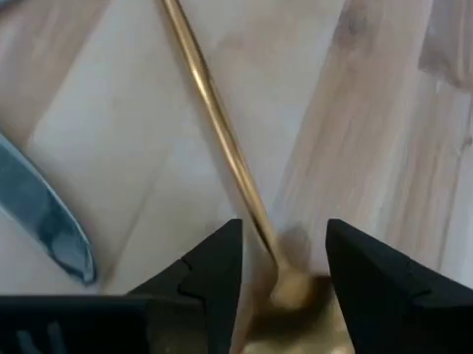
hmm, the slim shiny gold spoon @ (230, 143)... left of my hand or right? Pretty sure it's left.
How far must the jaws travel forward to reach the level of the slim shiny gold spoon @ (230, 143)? Close to 0.021 m.
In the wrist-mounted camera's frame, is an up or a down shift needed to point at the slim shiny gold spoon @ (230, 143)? Should be up.
